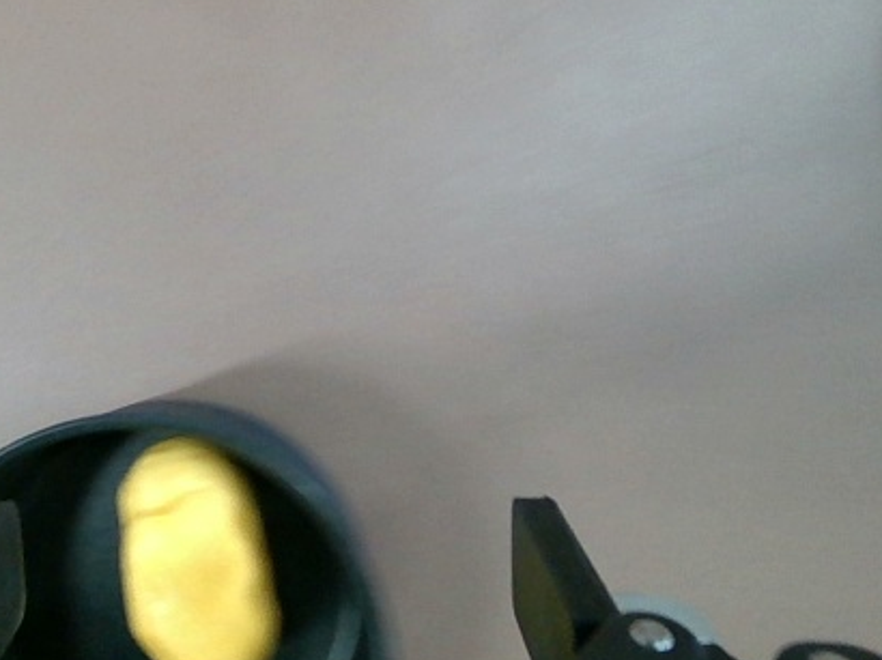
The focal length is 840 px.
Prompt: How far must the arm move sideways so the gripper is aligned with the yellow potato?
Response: 0.030 meters to the left

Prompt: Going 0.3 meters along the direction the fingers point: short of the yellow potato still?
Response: no

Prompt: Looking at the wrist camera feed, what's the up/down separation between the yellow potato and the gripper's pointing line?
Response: 0.098 meters down

